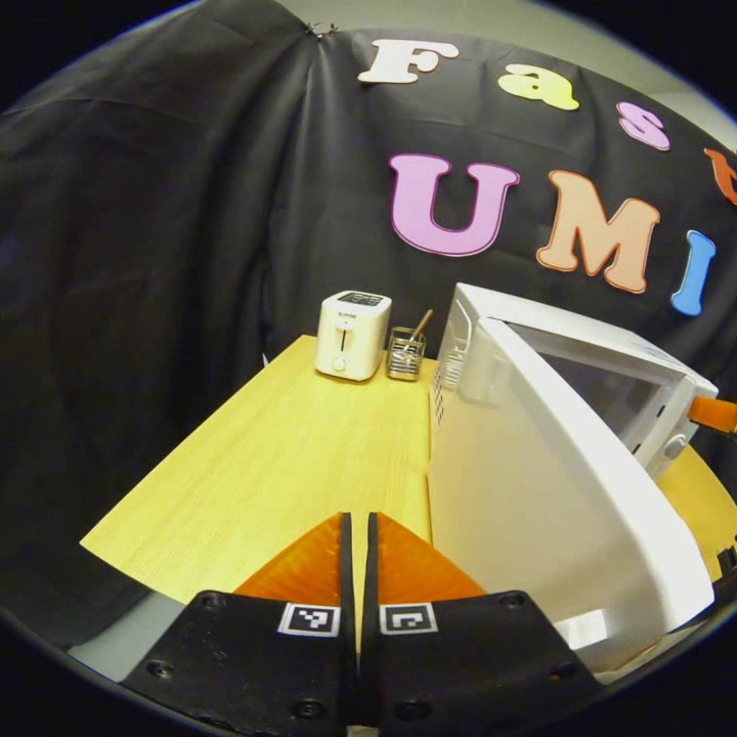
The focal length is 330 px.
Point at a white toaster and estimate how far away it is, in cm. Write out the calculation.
Pixel: (350, 335)
Edges: (317, 329), (383, 341)
Span in the image = √((383 − 317)² + (341 − 329)²) = 67 px
Actual span ≈ 13.0 cm
Depth = focal length × actual span ÷ span in the image = 330 × 13.0 ÷ 67 = 64.0 cm
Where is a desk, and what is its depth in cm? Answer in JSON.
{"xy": [279, 451], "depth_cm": 41.3}
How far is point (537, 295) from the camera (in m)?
0.718
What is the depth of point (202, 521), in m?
0.280
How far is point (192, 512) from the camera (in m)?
0.287
